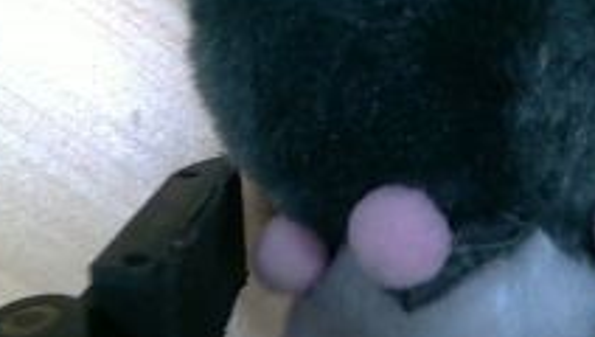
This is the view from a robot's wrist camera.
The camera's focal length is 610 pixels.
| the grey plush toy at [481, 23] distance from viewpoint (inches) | 2.5 |
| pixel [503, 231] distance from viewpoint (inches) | 2.7 |
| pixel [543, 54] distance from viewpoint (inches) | 2.5 |
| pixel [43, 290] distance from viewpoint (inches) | 4.7 |
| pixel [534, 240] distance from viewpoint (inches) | 2.7 |
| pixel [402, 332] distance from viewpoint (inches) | 2.8 |
